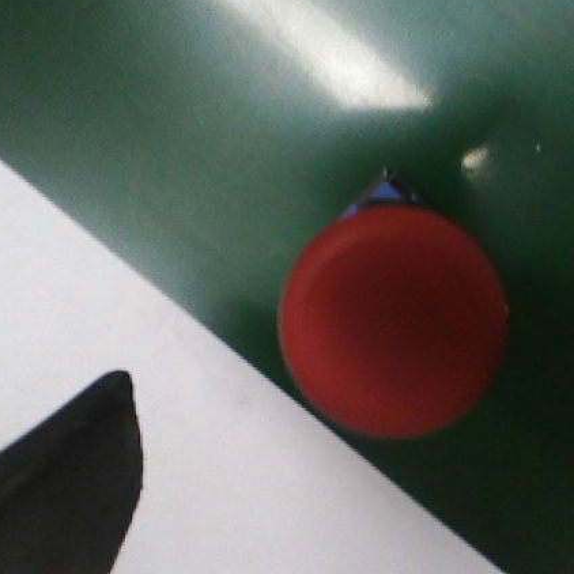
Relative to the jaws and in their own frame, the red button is 0.2 inches right, 0.8 inches up and 0.0 inches forward.
